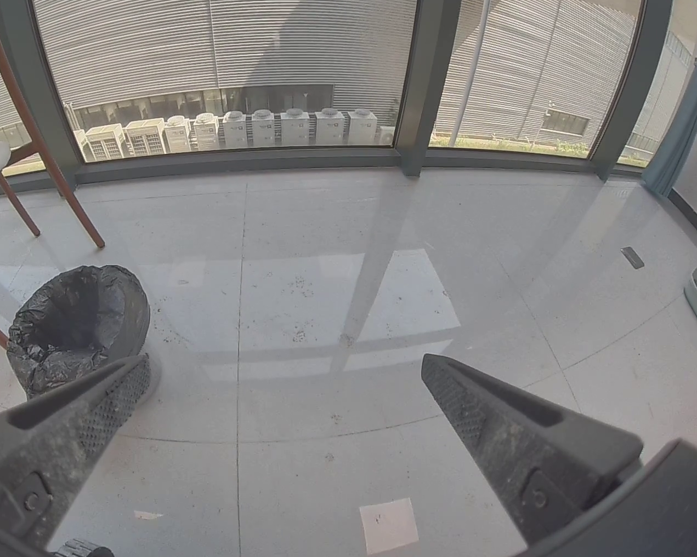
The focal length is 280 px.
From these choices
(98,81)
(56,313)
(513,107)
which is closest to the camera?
(56,313)

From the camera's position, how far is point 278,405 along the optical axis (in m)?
0.552

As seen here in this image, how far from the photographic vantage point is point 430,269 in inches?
32.65

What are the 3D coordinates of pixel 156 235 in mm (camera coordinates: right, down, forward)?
(-596, -120, 745)

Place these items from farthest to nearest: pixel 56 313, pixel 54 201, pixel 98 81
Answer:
pixel 54 201 > pixel 98 81 > pixel 56 313

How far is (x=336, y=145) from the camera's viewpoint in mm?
1105

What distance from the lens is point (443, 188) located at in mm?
1097

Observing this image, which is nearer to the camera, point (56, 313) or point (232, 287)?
point (56, 313)

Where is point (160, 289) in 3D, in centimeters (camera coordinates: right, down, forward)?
(-48.7, 4.5, 64.5)

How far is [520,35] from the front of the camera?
86.2 cm

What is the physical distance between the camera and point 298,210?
35.75 inches

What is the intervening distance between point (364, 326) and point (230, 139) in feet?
2.851

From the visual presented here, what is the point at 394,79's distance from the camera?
939mm

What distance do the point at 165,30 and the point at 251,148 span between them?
0.558 meters

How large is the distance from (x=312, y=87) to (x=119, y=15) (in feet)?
2.497

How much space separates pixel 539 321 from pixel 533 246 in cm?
32.5

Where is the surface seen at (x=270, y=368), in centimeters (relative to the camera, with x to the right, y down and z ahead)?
(-16.1, 19.9, 59.3)

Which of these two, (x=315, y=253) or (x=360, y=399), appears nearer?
(x=360, y=399)

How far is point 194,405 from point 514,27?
166.1cm

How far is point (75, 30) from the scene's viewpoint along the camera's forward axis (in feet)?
1.428

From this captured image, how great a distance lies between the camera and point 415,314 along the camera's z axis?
2.408ft

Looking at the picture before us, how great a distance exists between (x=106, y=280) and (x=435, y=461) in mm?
698

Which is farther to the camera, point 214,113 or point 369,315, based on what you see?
point 214,113
